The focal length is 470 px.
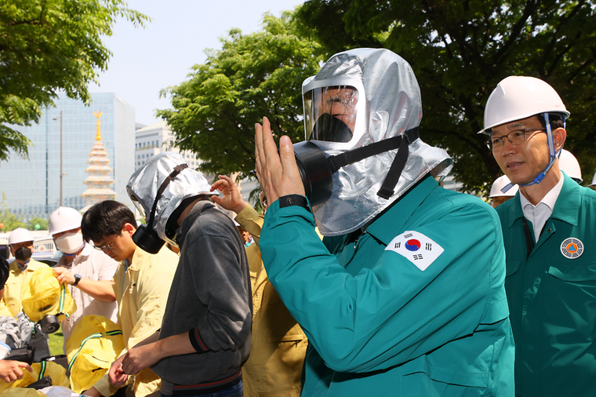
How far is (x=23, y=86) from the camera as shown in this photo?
9656mm

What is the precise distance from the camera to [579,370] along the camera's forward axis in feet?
6.27

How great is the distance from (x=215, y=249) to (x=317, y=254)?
112 cm

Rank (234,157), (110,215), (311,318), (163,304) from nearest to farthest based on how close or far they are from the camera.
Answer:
(311,318) < (163,304) < (110,215) < (234,157)

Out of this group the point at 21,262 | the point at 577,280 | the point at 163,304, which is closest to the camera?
the point at 577,280

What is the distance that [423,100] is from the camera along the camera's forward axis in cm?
978

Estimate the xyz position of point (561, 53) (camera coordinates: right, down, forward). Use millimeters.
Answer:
(4570, -2513, 8250)

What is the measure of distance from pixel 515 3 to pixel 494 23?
46 cm

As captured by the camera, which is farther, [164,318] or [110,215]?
[110,215]

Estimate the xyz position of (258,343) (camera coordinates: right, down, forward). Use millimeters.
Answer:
(-255, 932, 3061)

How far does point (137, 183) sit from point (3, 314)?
287 cm

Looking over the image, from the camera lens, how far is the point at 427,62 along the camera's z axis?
8477 mm

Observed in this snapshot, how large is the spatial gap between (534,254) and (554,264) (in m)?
0.10

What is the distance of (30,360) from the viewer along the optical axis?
10.5 ft

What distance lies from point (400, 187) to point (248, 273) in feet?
4.34

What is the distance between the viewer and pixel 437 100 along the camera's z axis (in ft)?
32.1

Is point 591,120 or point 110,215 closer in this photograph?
point 110,215

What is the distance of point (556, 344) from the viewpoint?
1962 mm

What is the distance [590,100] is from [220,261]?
920cm

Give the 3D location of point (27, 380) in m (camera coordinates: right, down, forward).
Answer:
(-1.60, 1.08, 2.81)

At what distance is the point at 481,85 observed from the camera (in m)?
8.33

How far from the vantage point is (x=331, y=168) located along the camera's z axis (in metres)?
1.36

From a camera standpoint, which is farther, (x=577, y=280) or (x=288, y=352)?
(x=288, y=352)
